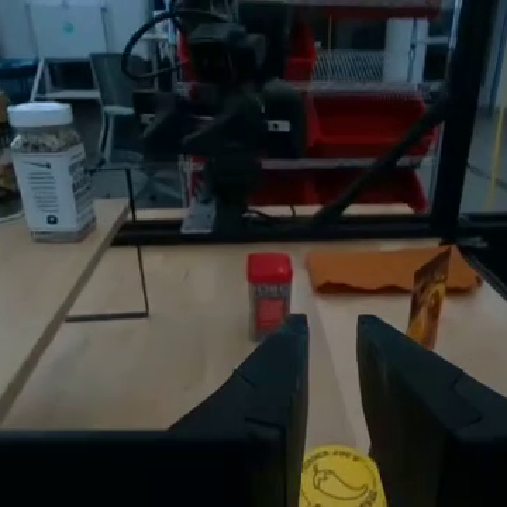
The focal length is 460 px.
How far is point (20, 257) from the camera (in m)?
0.341
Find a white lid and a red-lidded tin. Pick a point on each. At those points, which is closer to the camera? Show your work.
White lid: at (31, 113), depth ≈ 33.2 cm
Red-lidded tin: at (269, 268), depth ≈ 47.1 cm
Depths: 33.2 < 47.1
Closer to the camera: white lid
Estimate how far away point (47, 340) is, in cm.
25.9
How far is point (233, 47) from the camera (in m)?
0.414
